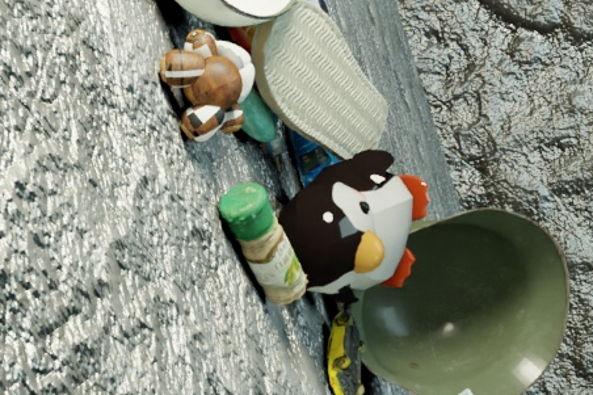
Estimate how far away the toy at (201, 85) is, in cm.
98.3
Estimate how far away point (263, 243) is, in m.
0.991
